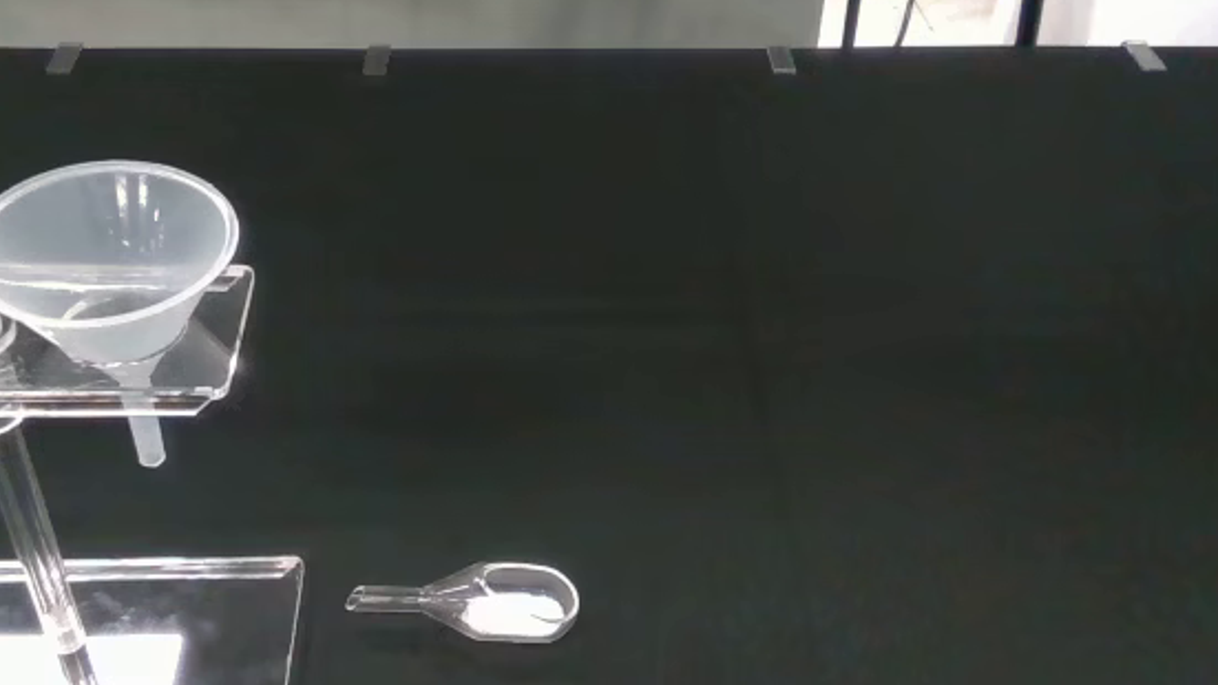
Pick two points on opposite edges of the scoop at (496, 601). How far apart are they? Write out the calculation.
Real size ≈ 10.7 cm
Endpoints: (350, 596), (580, 605)
Apparent size = sqrt((580 - 350)^2 + (605 - 596)^2) = 230 px
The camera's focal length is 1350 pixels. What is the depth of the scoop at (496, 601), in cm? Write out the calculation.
Depth = focal length * real size / apparent size = 1350 * 10.7 / 230 = 62.8 cm
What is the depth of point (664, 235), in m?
0.868
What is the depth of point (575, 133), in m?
0.964
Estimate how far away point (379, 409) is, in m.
0.734
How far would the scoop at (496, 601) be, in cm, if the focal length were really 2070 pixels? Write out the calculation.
Depth = focal length * real size / apparent size = 2070 * 10.7 / 230 = 96.3 cm
